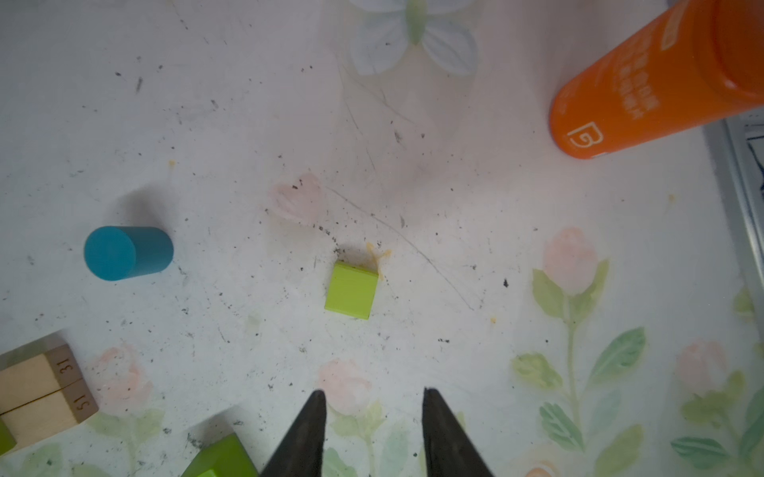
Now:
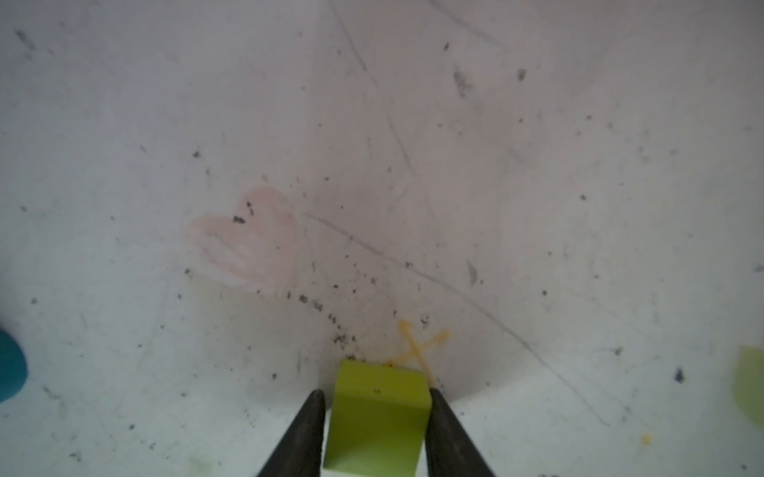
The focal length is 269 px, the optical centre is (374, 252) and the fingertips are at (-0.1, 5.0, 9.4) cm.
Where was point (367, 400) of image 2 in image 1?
[349, 270]
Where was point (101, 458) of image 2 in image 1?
[199, 312]
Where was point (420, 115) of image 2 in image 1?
[380, 148]
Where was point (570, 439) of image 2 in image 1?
[454, 317]
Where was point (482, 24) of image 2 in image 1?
[406, 114]
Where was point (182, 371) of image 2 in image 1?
[254, 262]
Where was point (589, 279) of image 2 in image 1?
[457, 228]
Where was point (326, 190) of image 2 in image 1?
[336, 177]
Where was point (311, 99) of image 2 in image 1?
[333, 137]
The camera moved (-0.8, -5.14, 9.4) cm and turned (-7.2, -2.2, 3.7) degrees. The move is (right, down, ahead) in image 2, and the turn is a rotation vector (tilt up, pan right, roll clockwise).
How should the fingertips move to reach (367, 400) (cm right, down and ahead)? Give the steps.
Match in image 1: (349, 270)
Lens distortion: small
With the camera's turn undone = (349, 270) rotated by (7.2, 2.2, -3.7) degrees = (360, 237)
Parallax in y = 237 - 400 = -163 px
Pixels from centre = 237 - 252 = -15 px
Depth = (focal length * move down - pixels from centre * move ahead) / parallax = (269 * (-5.14) - (-15) * 9.4) / (-163) = (-1382.66 - (-141)) / (-163) = -1241.66 / (-163) = 7.6 cm
Right of the camera ~ -0.2 cm
Down from the camera ~ 3.9 cm
Offset = (right, down, depth) - fingertips = (-0.2, 3.9, 7.6) - (-0.1, 5.0, 9.4) = (-0.1, -1.1, -1.8) cm
Is that point where the fingertips would close? no
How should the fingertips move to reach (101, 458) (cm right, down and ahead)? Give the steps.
Match in image 1: (199, 312)
Lens distortion: small
With the camera's turn undone = (199, 312) rotated by (7.2, 2.2, -3.7) degrees = (220, 287)
Parallax in y = 287 - 458 = -171 px
Pixels from centre = 287 - 252 = 35 px
Depth = (focal length * move down - pixels from centre * move ahead) / parallax = (269 * (-5.14) - 35 * 9.4) / (-171) = (-1382.66 - 329) / (-171) = -1711.66 / (-171) = 10.0 cm
Right of the camera ~ -10.3 cm
Down from the camera ~ 7.2 cm
Offset = (right, down, depth) - fingertips = (-10.3, 7.2, 10.0) - (-0.1, 5.0, 9.4) = (-10.2, 2.2, 0.6) cm
Is that point where the fingertips would close? no
